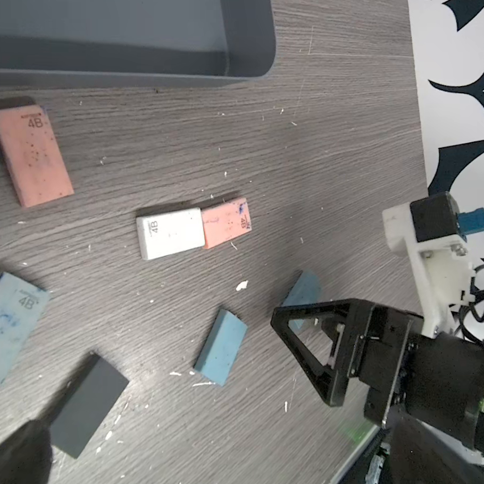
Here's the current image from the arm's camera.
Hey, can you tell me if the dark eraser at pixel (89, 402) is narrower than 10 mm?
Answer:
no
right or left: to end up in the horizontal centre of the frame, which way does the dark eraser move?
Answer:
right
